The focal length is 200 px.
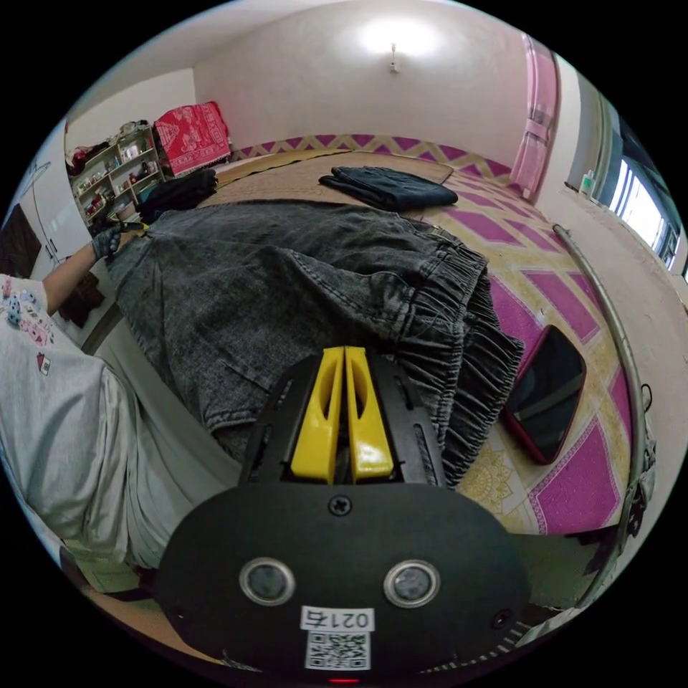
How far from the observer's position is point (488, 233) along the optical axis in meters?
0.396

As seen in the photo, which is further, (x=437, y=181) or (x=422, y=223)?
(x=437, y=181)

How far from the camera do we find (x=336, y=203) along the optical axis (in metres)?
0.403

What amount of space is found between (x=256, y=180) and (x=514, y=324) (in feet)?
3.678

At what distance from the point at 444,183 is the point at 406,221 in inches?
30.15

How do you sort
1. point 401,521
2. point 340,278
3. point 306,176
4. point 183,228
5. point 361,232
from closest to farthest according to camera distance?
1. point 401,521
2. point 340,278
3. point 361,232
4. point 183,228
5. point 306,176

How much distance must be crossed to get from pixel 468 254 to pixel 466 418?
25.7cm

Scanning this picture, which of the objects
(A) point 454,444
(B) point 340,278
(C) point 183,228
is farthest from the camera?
(C) point 183,228

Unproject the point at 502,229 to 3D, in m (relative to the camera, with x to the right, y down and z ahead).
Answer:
(0.463, -0.353, 0.433)

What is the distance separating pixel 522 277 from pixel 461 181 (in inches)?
41.95

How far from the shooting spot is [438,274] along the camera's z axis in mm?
212

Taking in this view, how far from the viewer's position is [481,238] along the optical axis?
375 mm

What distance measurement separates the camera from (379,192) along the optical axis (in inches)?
16.19

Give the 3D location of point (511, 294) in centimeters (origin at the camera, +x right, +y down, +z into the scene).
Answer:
(28.0, -9.2, 26.9)

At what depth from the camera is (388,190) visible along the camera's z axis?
15.59 inches

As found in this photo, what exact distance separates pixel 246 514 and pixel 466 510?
0.061 m

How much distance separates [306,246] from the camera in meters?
0.292

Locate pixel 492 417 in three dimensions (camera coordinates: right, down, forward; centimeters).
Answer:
(12.6, 5.9, 14.3)

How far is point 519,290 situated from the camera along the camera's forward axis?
0.276 meters

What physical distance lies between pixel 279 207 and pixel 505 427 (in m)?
0.601

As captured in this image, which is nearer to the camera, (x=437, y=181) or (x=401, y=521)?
(x=401, y=521)

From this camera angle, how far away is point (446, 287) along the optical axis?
0.198m

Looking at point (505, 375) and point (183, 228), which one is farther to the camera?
point (183, 228)
